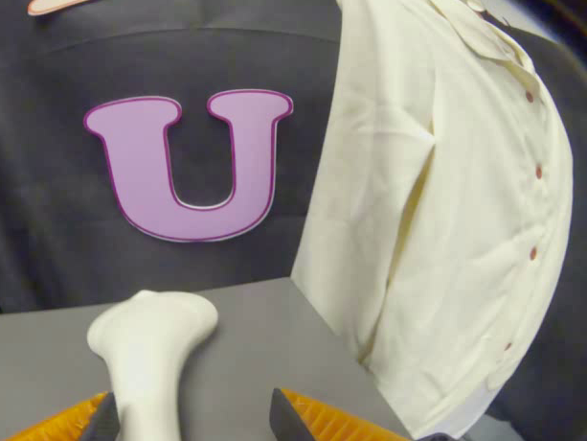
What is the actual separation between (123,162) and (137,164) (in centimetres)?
2.1

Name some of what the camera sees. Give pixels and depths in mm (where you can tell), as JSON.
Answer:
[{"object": "cream shirt", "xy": [439, 192], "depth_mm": 183}, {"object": "white garment steamer", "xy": [151, 412]}]

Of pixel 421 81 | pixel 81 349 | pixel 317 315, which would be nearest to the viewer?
pixel 421 81

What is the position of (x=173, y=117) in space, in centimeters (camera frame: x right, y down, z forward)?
(-15.3, -17.1, 39.7)

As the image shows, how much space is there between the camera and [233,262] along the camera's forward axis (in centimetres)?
52.5

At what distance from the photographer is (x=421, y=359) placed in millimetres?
214

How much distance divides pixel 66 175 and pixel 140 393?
1.274 ft

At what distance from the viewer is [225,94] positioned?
41.1 cm

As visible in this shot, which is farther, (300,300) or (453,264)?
(300,300)

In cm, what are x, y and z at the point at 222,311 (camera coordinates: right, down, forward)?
(-6.2, 9.3, 26.5)

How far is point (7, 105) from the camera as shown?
0.277 metres

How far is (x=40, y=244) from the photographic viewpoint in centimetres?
37.6

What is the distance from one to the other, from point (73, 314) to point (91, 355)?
72 mm

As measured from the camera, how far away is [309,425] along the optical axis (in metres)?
0.098

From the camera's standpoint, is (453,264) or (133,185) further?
(133,185)

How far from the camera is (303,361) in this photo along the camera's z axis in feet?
0.696

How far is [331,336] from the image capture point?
0.802 feet

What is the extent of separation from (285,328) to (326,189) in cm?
13.6
